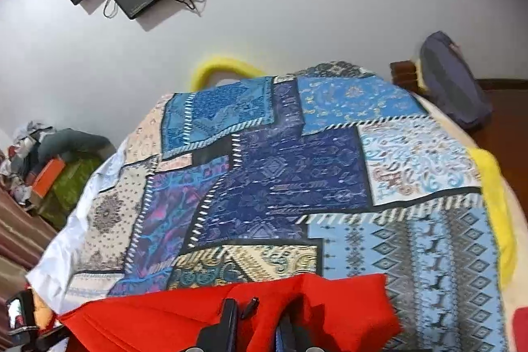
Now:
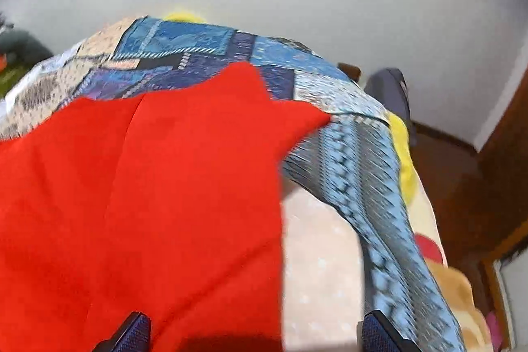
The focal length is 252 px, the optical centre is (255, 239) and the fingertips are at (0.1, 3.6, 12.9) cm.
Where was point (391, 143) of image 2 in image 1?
[487, 218]
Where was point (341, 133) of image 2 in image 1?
[432, 238]
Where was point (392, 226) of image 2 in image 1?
[486, 346]
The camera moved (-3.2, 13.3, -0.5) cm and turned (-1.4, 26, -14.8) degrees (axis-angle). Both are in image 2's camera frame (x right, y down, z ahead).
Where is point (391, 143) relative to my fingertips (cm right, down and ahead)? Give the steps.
In image 1: (487, 218)
Lens distortion: too large to triangulate
Depth by eye ~ 24.4 cm
Right of the camera ~ 15.7 cm
Down from the camera ~ -11.1 cm
Offset = (right, down, depth) - fingertips = (15.7, -11.1, 24.4) - (0.1, 3.6, 12.9) = (15.6, -14.7, 11.5) cm
Would closing now pinch that exact spot? no
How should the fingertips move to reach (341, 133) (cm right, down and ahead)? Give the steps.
In image 1: (432, 238)
Lens distortion: too large to triangulate
Depth by eye ~ 23.9 cm
Right of the camera ~ 9.1 cm
Down from the camera ~ -11.2 cm
Offset = (right, down, depth) - fingertips = (9.1, -11.2, 23.9) - (0.1, 3.6, 12.9) = (9.0, -14.8, 11.0) cm
Would closing now pinch that exact spot? no
